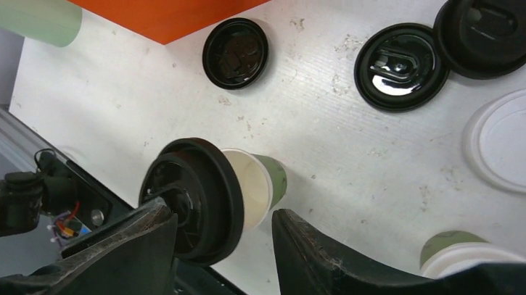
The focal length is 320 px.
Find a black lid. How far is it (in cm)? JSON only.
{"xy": [191, 177], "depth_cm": 19.1}
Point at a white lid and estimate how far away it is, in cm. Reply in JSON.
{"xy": [458, 257], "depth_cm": 23.6}
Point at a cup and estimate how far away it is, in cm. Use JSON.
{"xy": [259, 170], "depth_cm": 31.1}
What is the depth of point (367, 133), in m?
0.36
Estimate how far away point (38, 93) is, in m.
0.62
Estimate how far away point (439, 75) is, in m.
0.30
